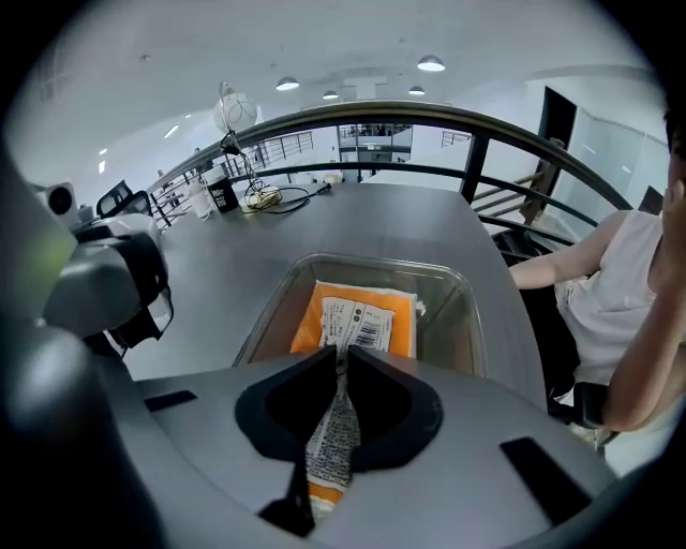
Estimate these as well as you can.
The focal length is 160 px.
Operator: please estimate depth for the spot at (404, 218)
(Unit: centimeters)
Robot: 34.3
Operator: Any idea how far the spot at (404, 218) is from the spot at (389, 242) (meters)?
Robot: 0.102
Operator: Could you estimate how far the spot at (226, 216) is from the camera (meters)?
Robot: 0.465
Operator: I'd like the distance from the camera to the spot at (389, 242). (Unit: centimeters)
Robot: 28.7
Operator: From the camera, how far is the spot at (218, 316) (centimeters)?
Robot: 20.4
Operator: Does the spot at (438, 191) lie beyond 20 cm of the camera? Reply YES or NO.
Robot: YES
